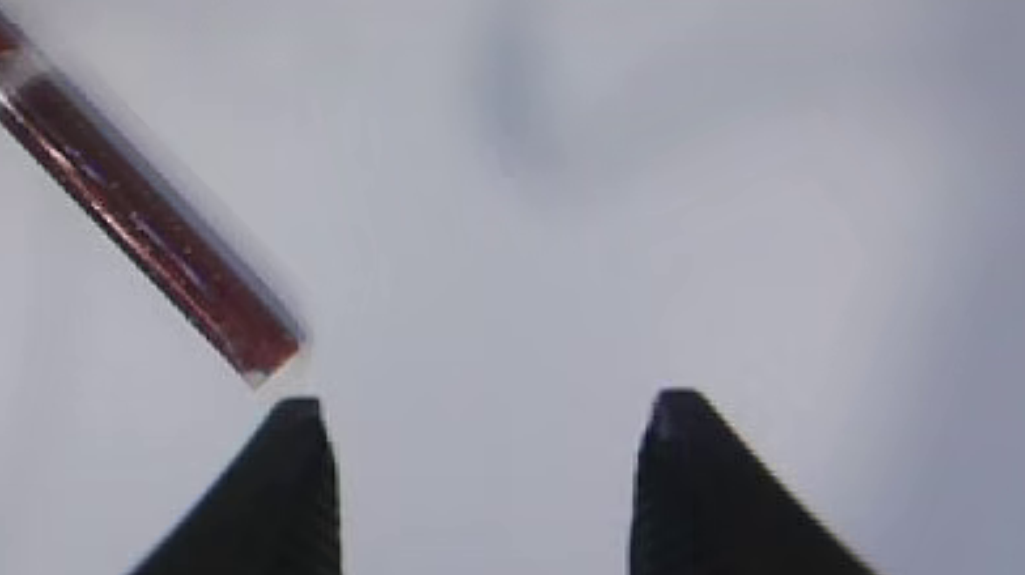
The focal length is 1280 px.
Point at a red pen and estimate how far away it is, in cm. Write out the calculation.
Pixel: (27, 95)
Opposite edges: (65, 187), (116, 138)
Span in the image = √((116 - 65)² + (187 - 138)²) = 71 px
Actual span ≈ 1.6 cm
Distance from the camera = focal length · actual span / span in the image = 1280 · 1.6 / 71 = 28.8 cm
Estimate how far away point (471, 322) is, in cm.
28.9
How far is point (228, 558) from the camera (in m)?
0.088
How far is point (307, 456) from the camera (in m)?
0.102
